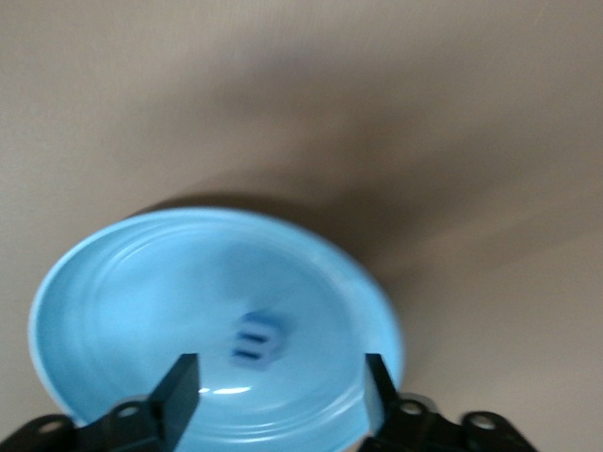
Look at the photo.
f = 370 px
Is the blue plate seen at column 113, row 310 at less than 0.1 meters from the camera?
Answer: no
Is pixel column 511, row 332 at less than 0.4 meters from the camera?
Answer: yes
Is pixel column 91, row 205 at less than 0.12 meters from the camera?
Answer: no
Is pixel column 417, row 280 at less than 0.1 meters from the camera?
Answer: no
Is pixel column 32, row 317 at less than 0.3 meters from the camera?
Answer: yes
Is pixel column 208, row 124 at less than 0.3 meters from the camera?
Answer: yes
